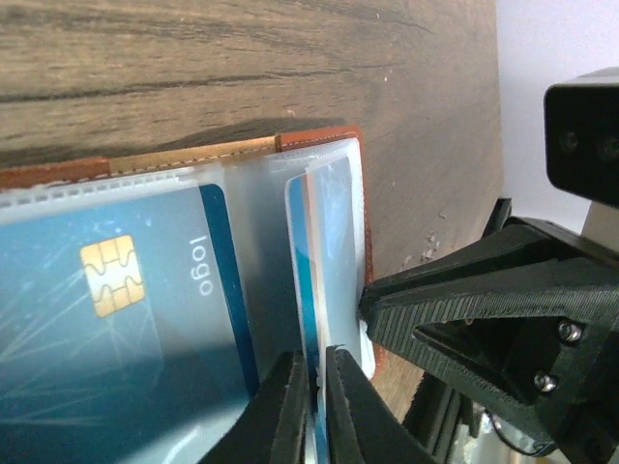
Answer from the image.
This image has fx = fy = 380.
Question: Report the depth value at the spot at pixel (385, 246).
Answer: 7.1in

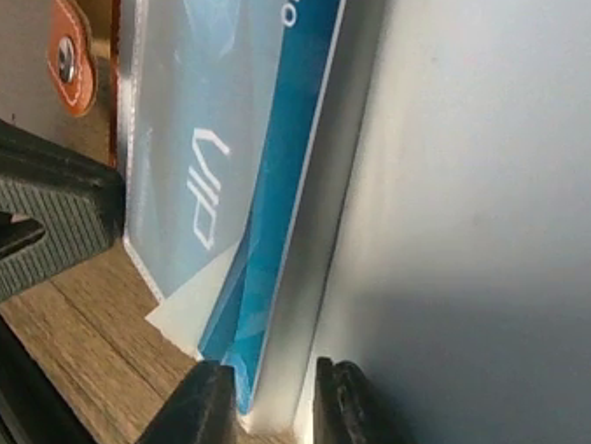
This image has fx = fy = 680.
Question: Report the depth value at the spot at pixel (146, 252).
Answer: 5.5in

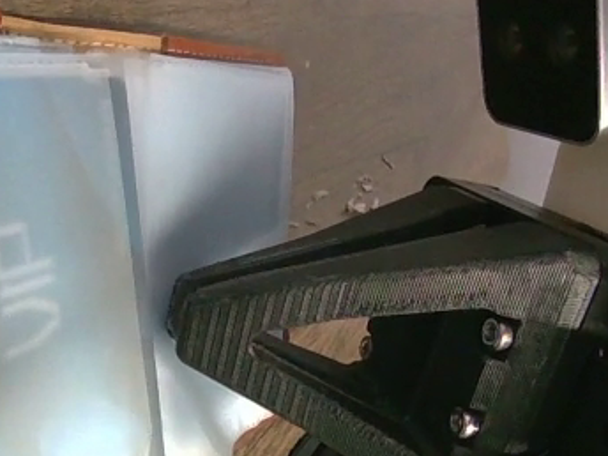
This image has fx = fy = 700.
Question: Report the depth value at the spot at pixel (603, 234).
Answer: 6.7in

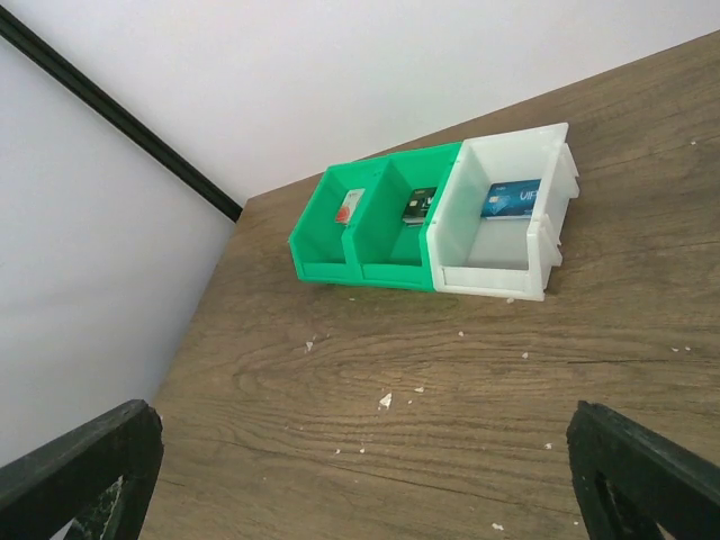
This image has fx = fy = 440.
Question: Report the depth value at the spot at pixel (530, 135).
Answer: 18.6in

